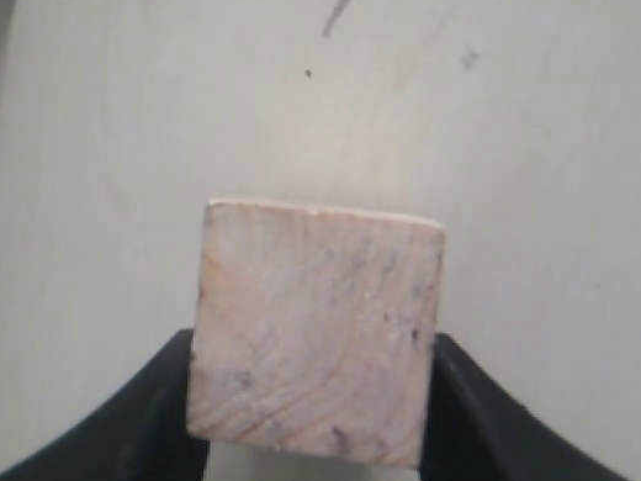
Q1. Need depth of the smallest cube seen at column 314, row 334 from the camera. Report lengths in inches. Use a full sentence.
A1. The z-distance from the camera to the smallest cube seen at column 314, row 334 is 3.6 inches.

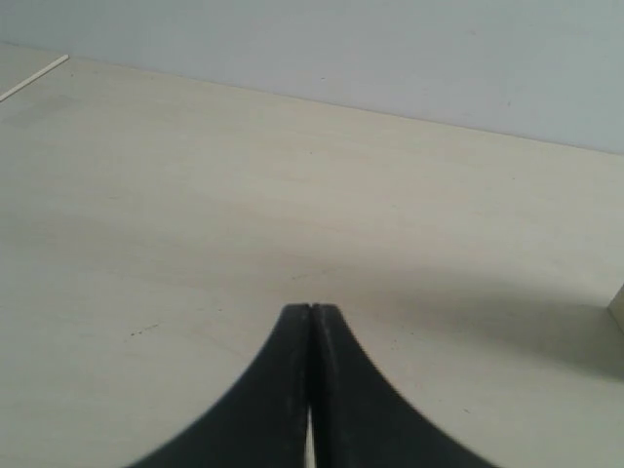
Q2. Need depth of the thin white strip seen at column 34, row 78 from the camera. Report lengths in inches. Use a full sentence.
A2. The z-distance from the camera to the thin white strip seen at column 34, row 78 is 23.6 inches.

